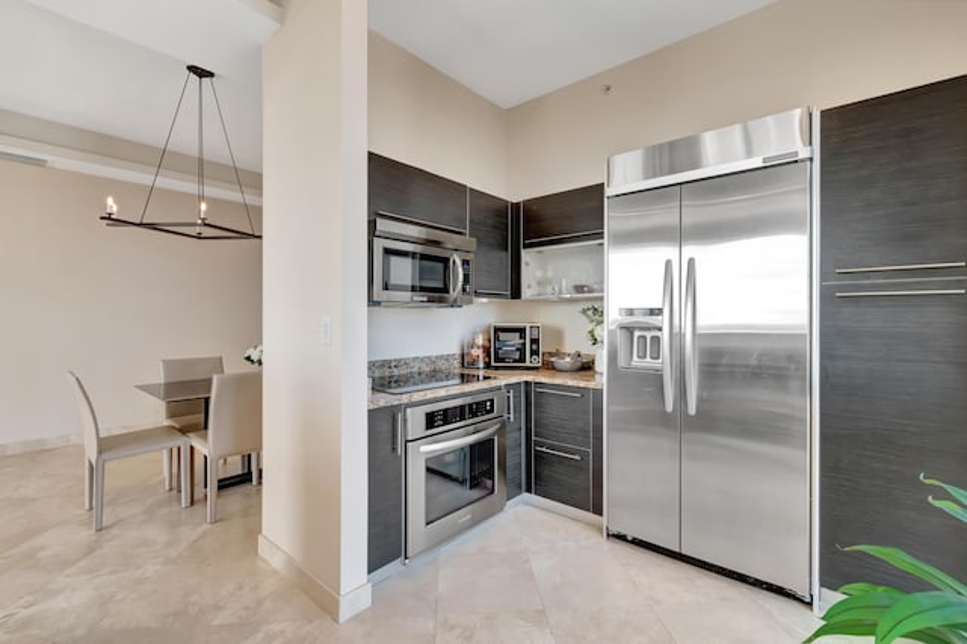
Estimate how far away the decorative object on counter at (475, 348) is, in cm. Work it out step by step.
Edges: (477, 331), (477, 369)
Physical span ≈ 29.0 cm
Span in pixels = 369 - 331 = 38 px
Focal length ≈ 440 px
Distance from the camera = focal length × physical span / span in pixels = 440 × 29.0 / 38 = 335.8 cm
